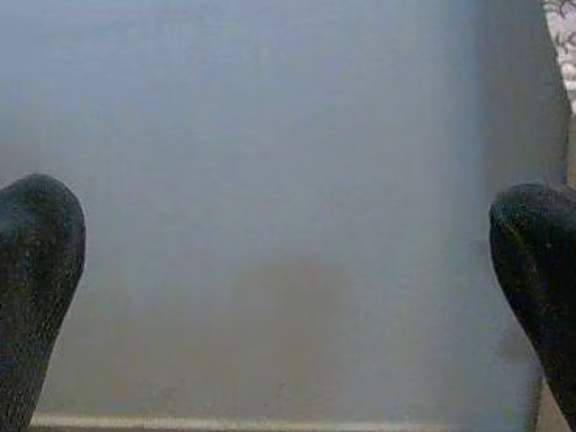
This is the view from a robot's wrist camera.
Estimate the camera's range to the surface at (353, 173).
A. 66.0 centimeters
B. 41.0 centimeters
A. 66.0 centimeters
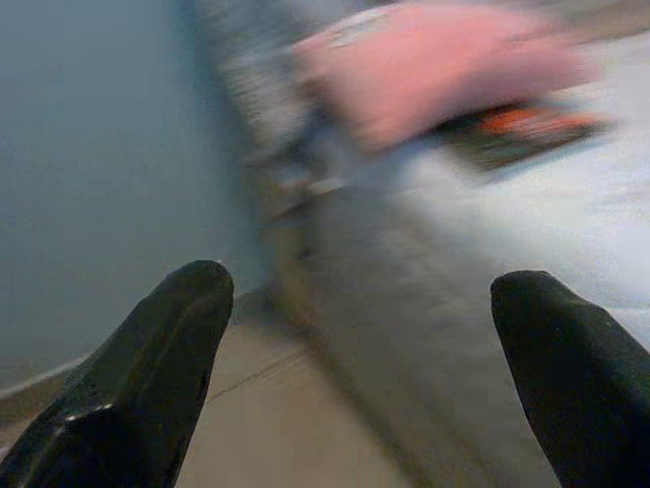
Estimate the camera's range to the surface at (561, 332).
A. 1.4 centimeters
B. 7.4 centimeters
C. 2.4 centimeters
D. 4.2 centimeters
B. 7.4 centimeters
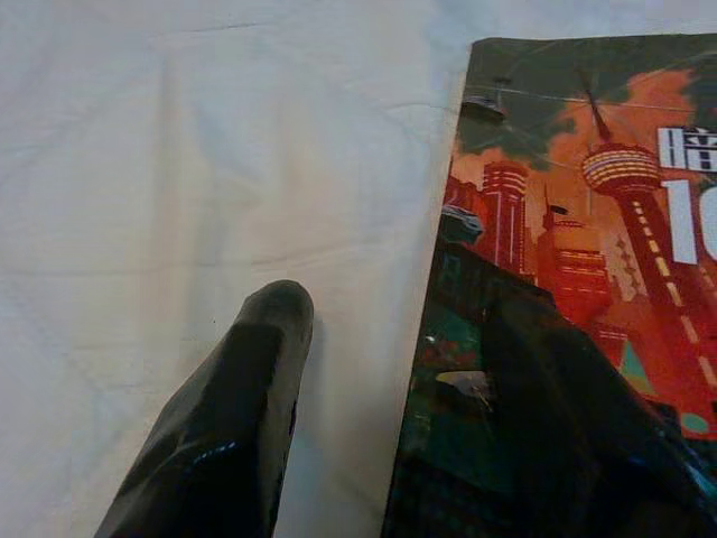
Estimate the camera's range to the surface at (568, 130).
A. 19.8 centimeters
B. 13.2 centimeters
B. 13.2 centimeters
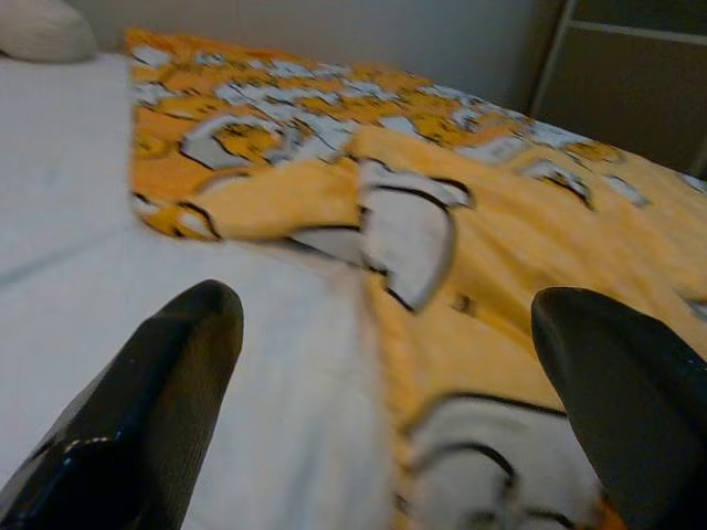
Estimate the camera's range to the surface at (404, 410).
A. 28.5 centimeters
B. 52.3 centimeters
A. 28.5 centimeters
